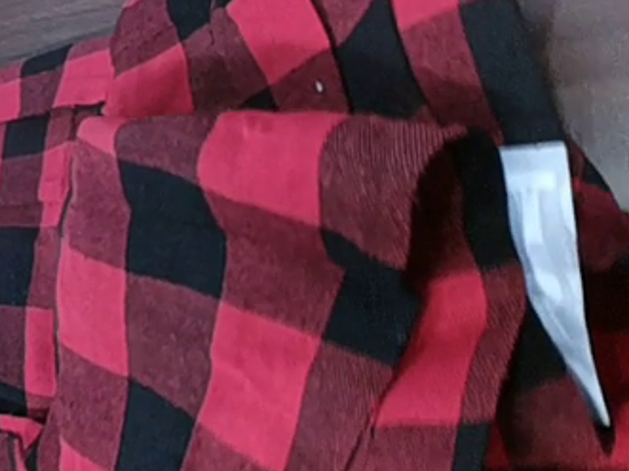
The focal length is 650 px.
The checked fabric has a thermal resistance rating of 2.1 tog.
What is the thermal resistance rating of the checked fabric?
2.1 tog
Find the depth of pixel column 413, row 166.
128 mm
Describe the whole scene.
A piece of red and black checked fabric lies folded and rumpled, filling most of the view. A white tag sticks out on the right side. Parts of a brownish-grey surface show at the top corners.
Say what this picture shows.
The picture shows a close view of rumpled red and black checked fabric with a white tag on it.
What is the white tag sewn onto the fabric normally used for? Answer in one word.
Labelling
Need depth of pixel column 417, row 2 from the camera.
151 mm
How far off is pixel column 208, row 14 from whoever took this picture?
221 mm
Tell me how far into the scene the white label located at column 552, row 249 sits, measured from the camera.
135 mm
